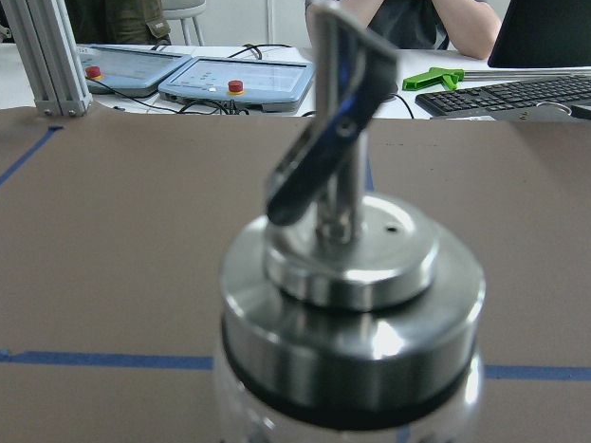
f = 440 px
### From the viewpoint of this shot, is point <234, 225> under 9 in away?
No

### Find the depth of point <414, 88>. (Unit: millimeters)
965

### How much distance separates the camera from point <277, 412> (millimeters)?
171

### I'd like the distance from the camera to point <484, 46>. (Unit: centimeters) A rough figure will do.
113

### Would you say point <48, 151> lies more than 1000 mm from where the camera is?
No

